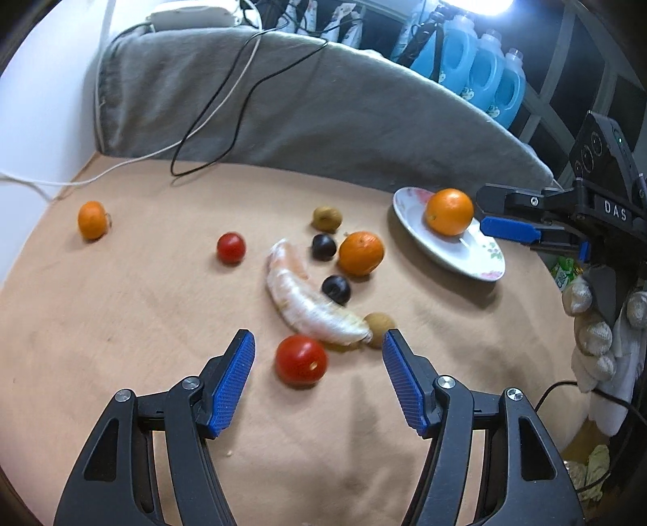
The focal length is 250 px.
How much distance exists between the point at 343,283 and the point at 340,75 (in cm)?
24.5

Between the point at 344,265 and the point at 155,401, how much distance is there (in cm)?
17.6

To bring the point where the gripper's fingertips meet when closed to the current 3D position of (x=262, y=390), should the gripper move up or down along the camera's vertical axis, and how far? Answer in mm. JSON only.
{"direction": "down", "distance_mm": 39}

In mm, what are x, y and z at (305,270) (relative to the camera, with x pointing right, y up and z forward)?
(-11, -1, 209)

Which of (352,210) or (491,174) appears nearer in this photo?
(352,210)

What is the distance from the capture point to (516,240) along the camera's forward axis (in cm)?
17.1

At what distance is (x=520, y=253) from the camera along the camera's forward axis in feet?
1.243

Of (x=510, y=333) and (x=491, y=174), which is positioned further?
(x=491, y=174)

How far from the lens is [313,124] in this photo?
0.279 metres

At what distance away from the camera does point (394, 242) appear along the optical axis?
0.278 metres

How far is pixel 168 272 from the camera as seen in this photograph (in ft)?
0.565

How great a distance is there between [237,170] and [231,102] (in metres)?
0.093

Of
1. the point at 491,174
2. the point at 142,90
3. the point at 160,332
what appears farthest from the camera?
the point at 491,174

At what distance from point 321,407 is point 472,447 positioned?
13.2 cm

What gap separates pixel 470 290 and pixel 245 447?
0.278 metres

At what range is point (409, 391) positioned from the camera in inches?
3.08

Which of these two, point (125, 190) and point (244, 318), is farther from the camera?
point (125, 190)

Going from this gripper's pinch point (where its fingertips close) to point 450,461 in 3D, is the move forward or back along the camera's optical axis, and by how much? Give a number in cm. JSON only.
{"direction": "back", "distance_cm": 8.9}

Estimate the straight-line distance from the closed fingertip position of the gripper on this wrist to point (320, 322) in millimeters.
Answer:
24

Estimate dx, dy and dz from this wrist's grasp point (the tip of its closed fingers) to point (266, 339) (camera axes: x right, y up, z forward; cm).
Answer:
(-3.5, -1.3, 3.1)

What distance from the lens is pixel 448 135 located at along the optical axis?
0.291 m

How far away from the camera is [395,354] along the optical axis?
0.098m

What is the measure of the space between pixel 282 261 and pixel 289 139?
19.6cm

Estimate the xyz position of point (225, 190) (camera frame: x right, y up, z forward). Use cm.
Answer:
(-10.6, 8.9, 26.0)

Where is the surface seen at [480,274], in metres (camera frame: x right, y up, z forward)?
(0.191, -0.006, 0.250)

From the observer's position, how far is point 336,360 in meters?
0.163

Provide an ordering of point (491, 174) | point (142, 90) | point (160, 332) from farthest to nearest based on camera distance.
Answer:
point (491, 174) → point (142, 90) → point (160, 332)
